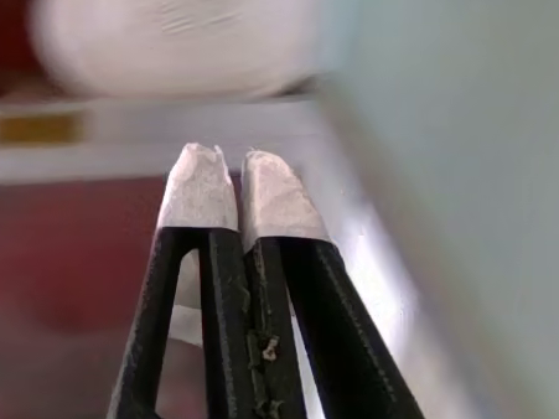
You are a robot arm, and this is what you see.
1. Compute the depth of the open door at 485,68 in camera coordinates. Use inches.
21.7
2. Who's farther from the camera here, point 402,154 or point 19,16?
point 19,16
3. how far away is point 471,275 from the camera in this shot
Use inches.
22.3
4. Tell me: point 408,41 or point 76,166, which is nearer the camera?
point 408,41
5. Has point 316,130 got more than 83 inches of space between it and the camera? (Y/N)
N
